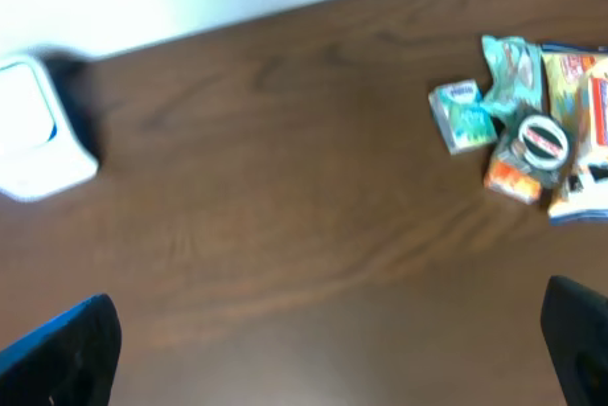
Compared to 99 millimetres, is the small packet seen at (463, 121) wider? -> No.
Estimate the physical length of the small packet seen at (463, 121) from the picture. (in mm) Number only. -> 78
